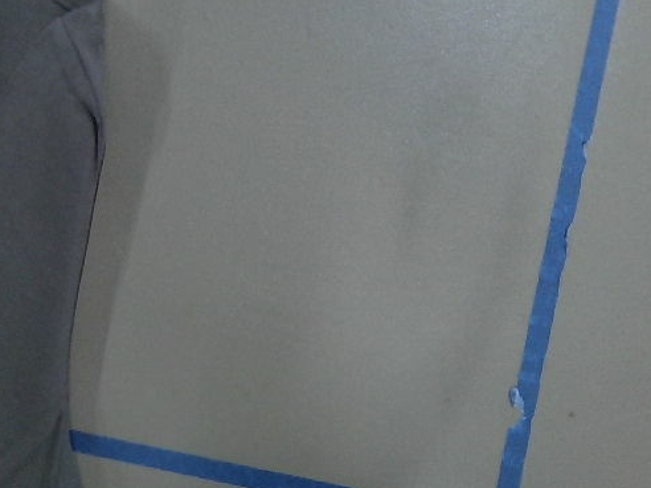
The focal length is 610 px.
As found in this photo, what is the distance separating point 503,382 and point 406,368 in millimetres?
43

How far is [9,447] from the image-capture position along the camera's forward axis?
0.27m

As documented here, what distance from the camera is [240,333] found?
0.28 metres

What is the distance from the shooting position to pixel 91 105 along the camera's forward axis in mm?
272

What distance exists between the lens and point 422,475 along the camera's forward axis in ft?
0.91

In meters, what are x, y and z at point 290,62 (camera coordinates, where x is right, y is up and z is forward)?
(-0.016, 0.082, 0.274)

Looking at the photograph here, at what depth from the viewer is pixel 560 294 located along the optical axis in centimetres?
27.4

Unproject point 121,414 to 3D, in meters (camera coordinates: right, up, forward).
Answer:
(-0.093, -0.078, 0.276)

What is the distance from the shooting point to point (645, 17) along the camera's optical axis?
10.75 inches

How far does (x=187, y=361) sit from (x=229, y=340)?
22 mm

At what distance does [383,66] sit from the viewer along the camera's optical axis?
274 millimetres

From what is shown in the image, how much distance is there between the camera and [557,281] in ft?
0.90

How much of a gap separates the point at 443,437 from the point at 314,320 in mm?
78

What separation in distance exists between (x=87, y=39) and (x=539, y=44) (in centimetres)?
20.2

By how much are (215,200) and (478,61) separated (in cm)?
13.3

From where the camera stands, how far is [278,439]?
276 millimetres

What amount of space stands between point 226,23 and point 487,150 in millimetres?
130

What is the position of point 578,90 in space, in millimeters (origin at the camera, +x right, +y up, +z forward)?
(112, 68, 274)
